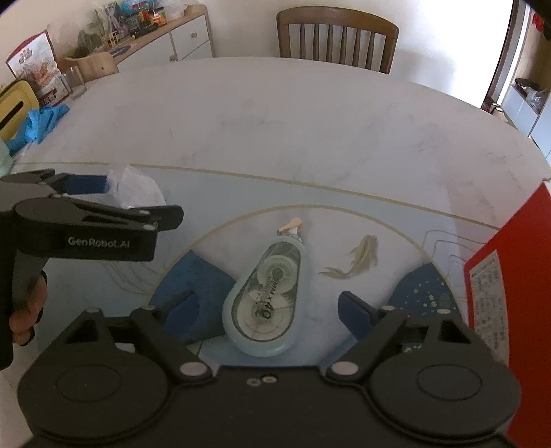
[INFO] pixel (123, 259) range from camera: 12.0cm
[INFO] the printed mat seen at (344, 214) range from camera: 20.2cm
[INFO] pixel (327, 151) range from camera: 24.1cm
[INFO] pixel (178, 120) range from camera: 29.1cm
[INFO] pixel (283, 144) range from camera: 25.0cm
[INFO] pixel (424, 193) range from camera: 21.0cm
